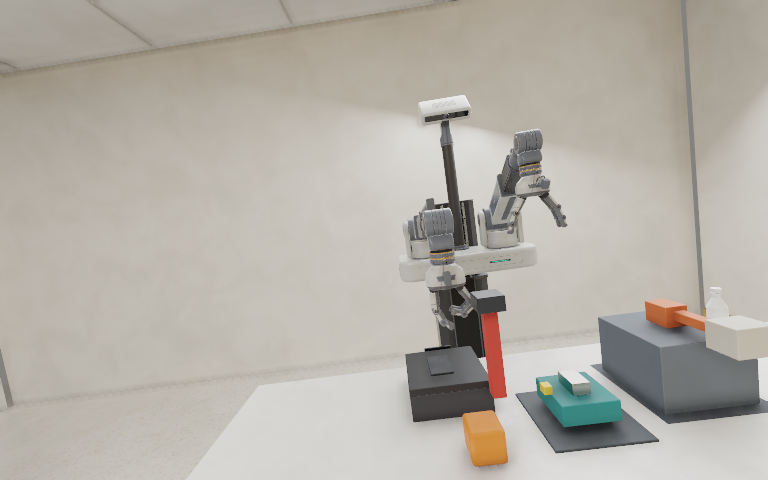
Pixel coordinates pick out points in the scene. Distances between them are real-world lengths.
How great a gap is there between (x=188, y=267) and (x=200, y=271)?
0.114 m

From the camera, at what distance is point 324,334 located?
2.849 meters

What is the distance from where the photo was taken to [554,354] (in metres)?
0.983

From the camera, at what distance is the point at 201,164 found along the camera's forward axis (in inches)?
108.32

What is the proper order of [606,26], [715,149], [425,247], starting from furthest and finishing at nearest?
[606,26], [715,149], [425,247]

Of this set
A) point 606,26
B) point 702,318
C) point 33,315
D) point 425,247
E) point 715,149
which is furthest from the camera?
point 33,315

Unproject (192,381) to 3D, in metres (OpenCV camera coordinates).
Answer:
(-1.788, 1.321, 2.911)

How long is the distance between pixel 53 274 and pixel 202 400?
186.2 cm

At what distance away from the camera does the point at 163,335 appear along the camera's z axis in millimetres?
2881

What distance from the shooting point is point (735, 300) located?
2442 millimetres

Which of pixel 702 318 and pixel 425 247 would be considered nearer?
pixel 702 318

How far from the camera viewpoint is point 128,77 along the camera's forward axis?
8.877ft

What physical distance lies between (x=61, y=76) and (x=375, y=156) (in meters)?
2.824

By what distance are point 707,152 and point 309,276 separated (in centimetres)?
343.9

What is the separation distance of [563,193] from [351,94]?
2024 millimetres

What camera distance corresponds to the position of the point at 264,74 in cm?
268.0

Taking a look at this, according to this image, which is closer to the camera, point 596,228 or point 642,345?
point 642,345

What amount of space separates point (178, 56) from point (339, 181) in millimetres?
1743

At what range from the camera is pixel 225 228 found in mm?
2792

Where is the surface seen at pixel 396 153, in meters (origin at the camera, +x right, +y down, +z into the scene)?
(0.109, -0.752, 2.709)

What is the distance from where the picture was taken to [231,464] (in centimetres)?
70.2

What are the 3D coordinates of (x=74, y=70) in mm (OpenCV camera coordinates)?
(-2691, -1474, 2710)

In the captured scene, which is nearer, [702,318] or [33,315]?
[702,318]
